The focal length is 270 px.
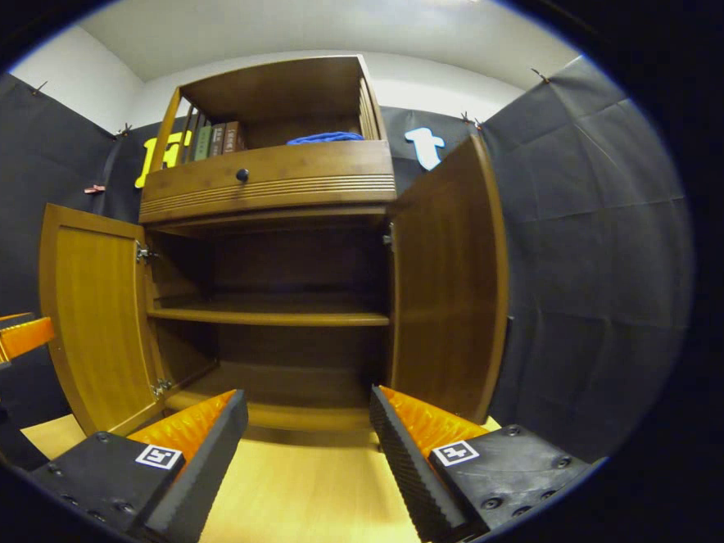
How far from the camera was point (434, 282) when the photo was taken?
0.318 meters

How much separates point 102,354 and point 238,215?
1.349 feet

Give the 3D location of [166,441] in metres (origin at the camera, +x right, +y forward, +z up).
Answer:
(-0.073, 0.062, -0.080)

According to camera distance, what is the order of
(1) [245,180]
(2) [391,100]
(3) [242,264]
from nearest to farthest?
(1) [245,180] < (3) [242,264] < (2) [391,100]

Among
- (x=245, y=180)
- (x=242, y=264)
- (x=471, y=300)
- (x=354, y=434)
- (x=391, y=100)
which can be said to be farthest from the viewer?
(x=391, y=100)

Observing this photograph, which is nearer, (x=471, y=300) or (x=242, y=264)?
(x=471, y=300)

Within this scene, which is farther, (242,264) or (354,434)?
(242,264)

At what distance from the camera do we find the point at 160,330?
0.475 meters

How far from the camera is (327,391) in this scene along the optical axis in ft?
2.305

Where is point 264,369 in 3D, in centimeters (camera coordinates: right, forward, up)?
(-33.3, 82.3, -40.1)

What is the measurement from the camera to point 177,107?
1.717ft

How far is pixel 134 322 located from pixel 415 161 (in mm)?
1249

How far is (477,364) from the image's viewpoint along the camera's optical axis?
0.703ft

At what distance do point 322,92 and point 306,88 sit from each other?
56mm

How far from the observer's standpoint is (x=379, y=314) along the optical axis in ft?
1.764

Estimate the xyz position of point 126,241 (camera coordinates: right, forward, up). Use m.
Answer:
(-0.465, 0.365, 0.073)

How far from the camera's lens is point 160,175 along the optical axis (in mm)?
434

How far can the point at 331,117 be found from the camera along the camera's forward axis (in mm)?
852

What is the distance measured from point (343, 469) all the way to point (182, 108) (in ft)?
6.272

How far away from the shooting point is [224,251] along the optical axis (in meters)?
0.803

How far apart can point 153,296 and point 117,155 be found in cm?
108.0

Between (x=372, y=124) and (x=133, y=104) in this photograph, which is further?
(x=133, y=104)

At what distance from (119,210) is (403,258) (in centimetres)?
120.0
